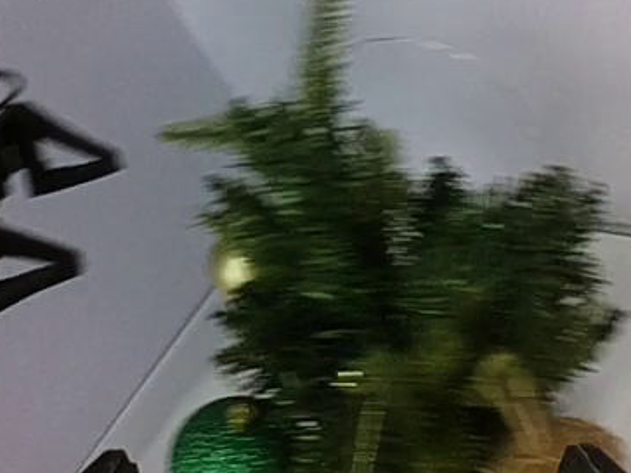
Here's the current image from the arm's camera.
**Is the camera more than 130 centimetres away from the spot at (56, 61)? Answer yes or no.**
no

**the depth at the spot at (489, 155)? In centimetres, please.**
around 64.3 centimetres

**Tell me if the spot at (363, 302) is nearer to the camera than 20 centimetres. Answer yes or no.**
no

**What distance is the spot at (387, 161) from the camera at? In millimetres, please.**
around 255 millimetres

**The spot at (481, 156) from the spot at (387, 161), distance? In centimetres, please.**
around 43.4 centimetres

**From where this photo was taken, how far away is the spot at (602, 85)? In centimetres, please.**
around 48.0 centimetres

